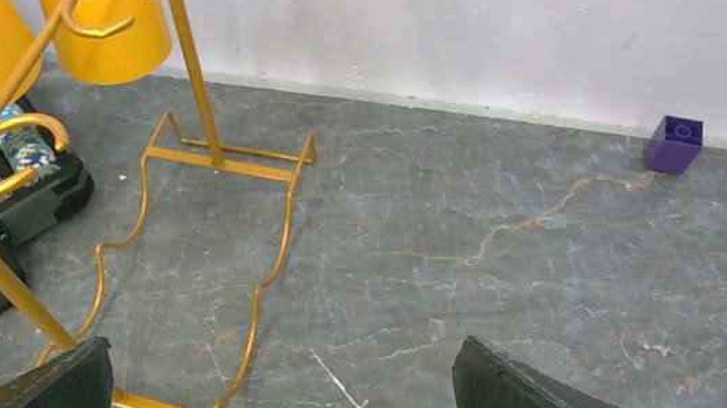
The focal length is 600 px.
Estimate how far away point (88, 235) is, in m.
0.579
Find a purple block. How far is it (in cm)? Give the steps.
Position in the image: (678, 140)
Opposite edges: (669, 173), (679, 118)
Span in the image = √((679 - 669)² + (173 - 118)²) = 56 px
True span ≈ 4.9 cm
Depth = focal length × true span / span in the image = 600 × 4.9 / 56 = 52.5 cm
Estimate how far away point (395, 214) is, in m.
0.558
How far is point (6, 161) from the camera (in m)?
0.560
